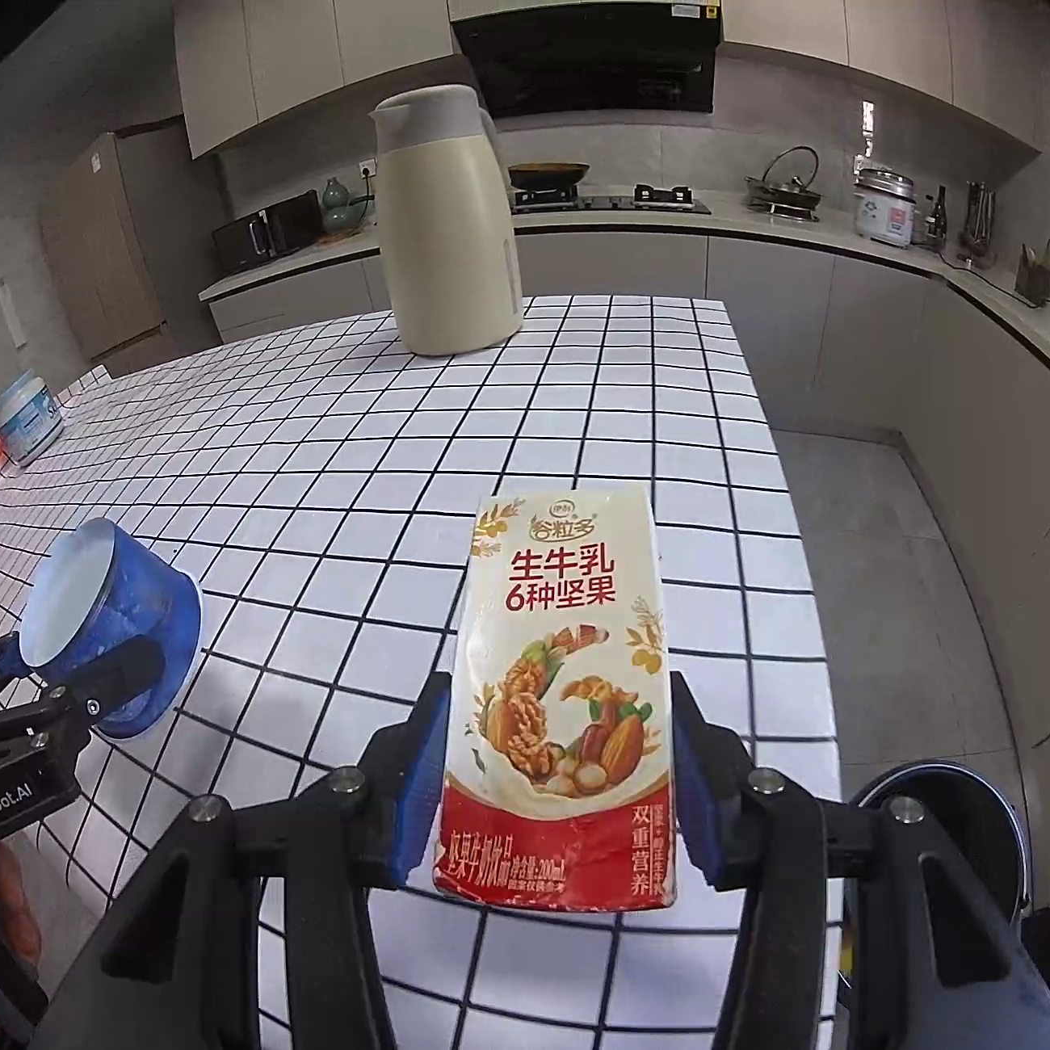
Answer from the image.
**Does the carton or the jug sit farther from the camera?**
The farther one is the jug.

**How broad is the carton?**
Looks like 4.7 centimetres.

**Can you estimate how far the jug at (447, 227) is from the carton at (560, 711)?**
40.2 centimetres or so.

